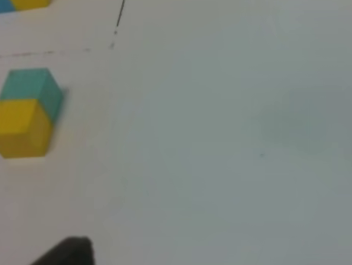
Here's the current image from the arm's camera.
Operator: How far to the left or right of where the gripper is pointing is the teal cube at column 29, row 83, in millimeters? Answer in a sentence.
Robot: That's 168 millimeters to the left.
Operator: Project the fingertip-to-teal cube at column 29, row 83 vector onto the approach axis: how long is it, in millimeters? Tell me briefly.
Robot: Roughly 254 millimeters ahead of the tips.
